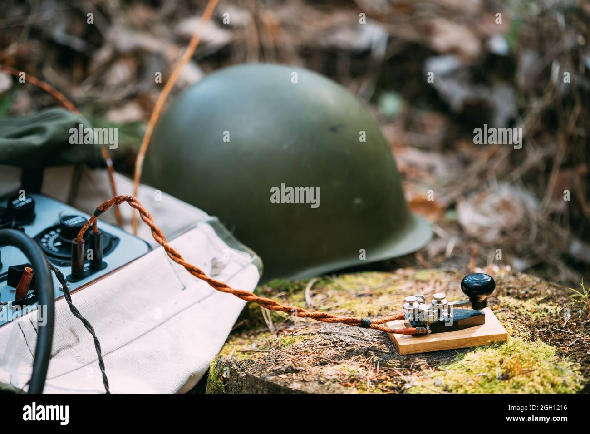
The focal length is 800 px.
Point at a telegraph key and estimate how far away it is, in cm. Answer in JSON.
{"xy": [449, 320], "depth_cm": 65.9}
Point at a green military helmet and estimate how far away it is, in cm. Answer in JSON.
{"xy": [280, 154], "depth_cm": 86.6}
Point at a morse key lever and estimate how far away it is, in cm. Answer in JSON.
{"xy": [449, 310], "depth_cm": 66.5}
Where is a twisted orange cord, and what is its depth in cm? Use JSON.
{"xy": [239, 292], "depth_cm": 65.5}
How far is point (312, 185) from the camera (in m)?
0.873
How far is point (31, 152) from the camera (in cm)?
79.3
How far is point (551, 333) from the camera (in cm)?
68.0
